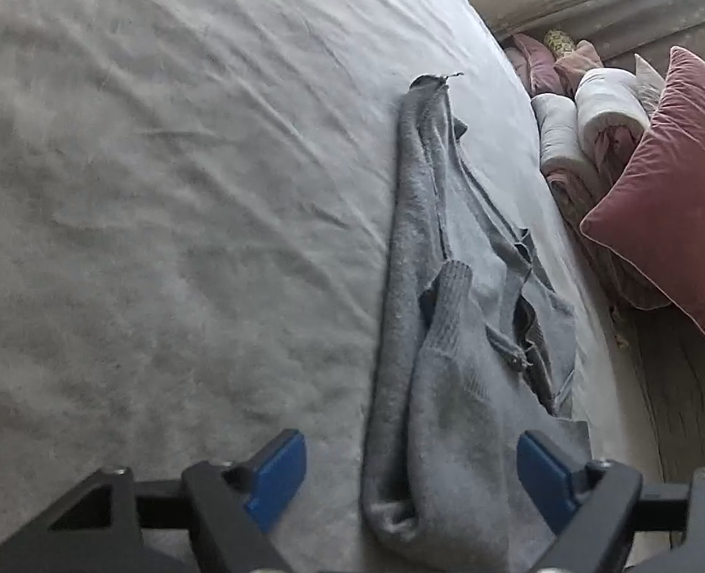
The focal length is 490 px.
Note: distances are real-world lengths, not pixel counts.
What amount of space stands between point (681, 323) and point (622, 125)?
520 mm

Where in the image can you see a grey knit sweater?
(450, 386)

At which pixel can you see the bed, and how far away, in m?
[122,190], 0.135 m

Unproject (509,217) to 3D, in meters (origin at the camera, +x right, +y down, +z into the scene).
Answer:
(0.176, -0.080, 0.530)

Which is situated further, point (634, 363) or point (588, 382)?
point (634, 363)

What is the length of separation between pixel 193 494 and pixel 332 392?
10.0 cm

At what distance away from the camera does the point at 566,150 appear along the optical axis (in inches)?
37.48

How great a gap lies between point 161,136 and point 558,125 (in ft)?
3.723

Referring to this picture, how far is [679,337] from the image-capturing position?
987 mm

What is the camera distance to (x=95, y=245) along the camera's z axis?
0.122 m

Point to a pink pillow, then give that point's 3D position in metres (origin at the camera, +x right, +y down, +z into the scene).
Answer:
(692, 190), at (0.634, -0.197, 0.748)

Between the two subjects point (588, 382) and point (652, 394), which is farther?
point (652, 394)

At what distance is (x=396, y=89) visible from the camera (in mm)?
376

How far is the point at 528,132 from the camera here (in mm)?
970

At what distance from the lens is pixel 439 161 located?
339mm

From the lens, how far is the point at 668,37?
1.787 m

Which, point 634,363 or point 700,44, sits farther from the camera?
point 700,44

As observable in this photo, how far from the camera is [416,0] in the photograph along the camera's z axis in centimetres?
60.3

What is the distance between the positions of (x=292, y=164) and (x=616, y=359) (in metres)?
0.799

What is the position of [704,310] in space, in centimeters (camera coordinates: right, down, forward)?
(67.4, 3.5, 76.6)
